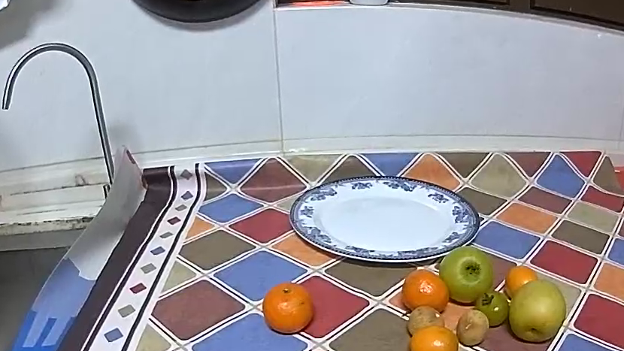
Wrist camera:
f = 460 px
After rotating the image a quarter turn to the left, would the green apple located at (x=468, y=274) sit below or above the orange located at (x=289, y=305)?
Above
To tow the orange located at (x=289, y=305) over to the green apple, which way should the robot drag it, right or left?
Right
